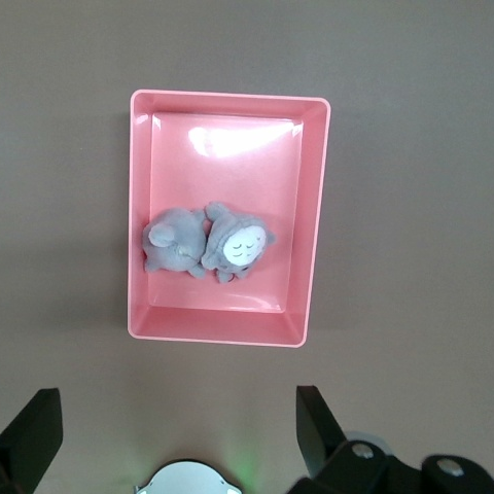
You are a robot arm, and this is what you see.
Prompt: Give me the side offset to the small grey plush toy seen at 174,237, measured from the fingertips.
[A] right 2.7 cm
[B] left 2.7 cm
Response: B

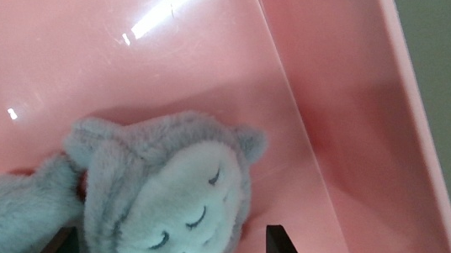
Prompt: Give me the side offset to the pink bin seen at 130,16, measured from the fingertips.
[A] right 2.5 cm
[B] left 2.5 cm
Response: B

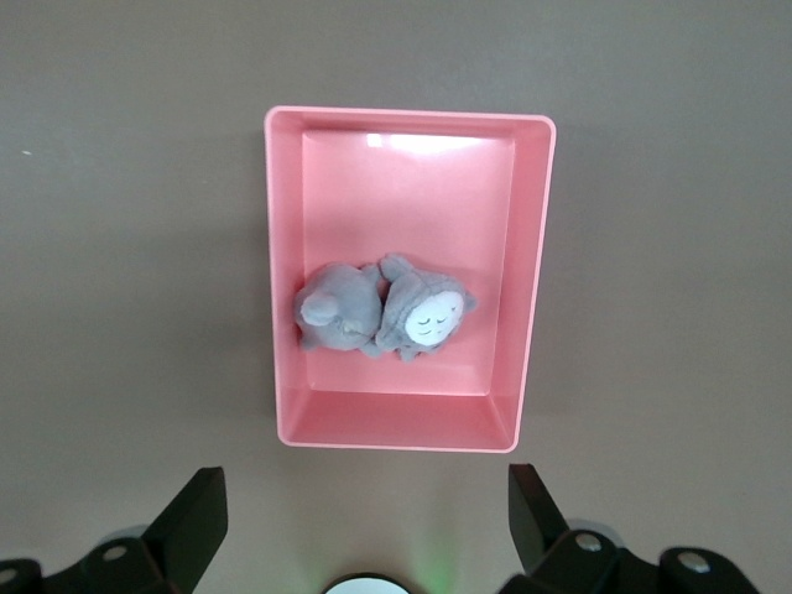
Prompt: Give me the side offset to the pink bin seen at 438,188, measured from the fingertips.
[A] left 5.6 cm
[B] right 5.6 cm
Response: B

